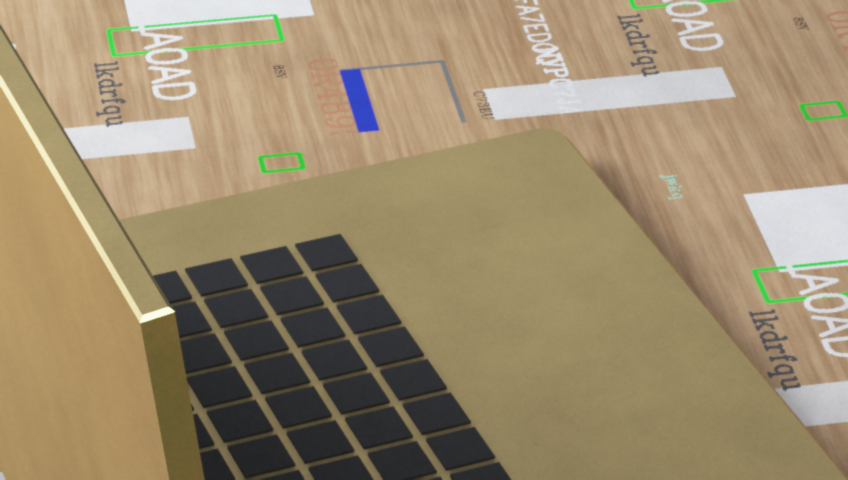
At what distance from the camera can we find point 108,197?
1209 mm

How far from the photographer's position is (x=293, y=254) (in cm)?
115.9

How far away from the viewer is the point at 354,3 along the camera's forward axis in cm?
131.9

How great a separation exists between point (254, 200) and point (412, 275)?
69 millimetres

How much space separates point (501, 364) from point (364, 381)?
0.044 metres

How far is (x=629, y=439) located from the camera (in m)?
1.076

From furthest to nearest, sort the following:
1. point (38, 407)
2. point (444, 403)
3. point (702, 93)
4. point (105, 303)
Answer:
point (702, 93) > point (444, 403) > point (38, 407) > point (105, 303)

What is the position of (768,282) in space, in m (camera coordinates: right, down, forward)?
(0.113, 0.014, 1.167)

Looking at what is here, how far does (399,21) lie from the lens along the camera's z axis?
1.308 m

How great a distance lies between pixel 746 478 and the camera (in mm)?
1060

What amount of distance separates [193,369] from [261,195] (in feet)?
0.335

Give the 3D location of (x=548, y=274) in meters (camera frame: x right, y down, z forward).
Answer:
(0.040, 0.011, 1.149)

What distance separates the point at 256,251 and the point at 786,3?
0.263 meters

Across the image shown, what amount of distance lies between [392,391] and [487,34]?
23.9 cm

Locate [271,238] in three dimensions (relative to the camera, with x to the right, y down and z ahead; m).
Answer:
(-0.050, 0.000, 1.167)

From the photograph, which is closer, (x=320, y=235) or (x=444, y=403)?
(x=444, y=403)

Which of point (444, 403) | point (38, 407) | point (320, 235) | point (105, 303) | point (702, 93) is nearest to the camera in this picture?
point (105, 303)

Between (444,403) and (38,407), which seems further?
(444,403)

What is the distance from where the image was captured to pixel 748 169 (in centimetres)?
122.4

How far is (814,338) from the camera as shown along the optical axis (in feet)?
3.742

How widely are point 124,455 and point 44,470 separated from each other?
0.145m

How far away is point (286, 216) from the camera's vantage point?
3.864 feet

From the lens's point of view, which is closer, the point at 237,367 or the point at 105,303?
the point at 105,303
